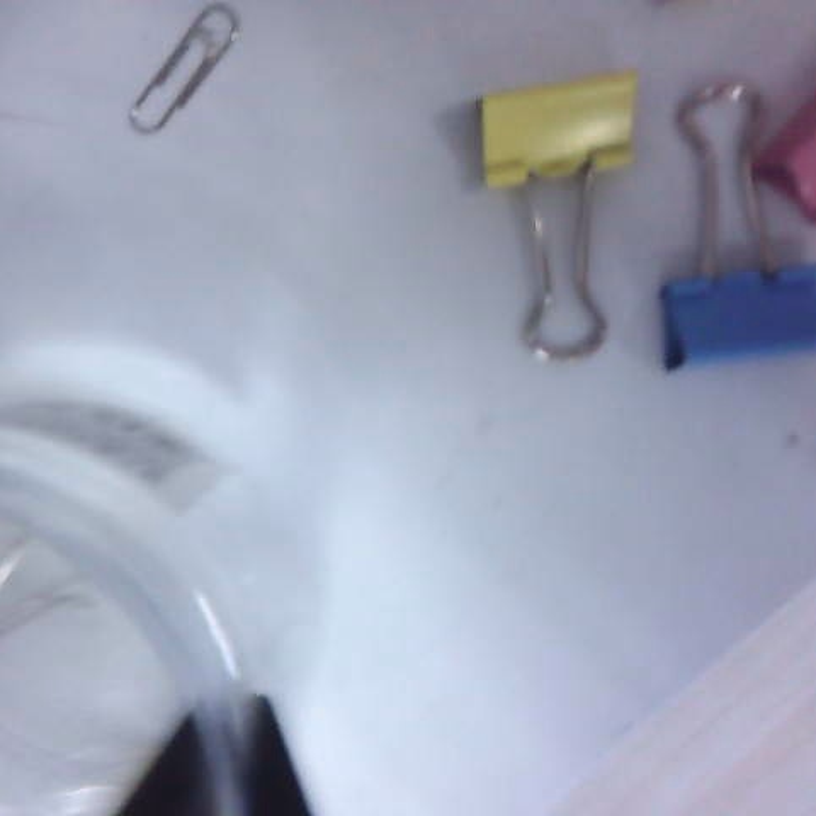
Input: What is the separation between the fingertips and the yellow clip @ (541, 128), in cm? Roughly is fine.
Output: 11 cm
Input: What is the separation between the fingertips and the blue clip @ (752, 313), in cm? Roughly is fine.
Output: 11 cm
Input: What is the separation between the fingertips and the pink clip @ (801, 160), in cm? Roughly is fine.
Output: 12 cm
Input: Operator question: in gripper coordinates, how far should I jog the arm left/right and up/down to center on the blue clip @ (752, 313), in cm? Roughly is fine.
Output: right 9 cm / up 3 cm
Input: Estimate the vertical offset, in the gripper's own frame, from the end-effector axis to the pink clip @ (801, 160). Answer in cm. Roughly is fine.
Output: up 5 cm
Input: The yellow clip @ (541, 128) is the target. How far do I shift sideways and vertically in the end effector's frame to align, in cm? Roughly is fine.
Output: right 5 cm / up 6 cm
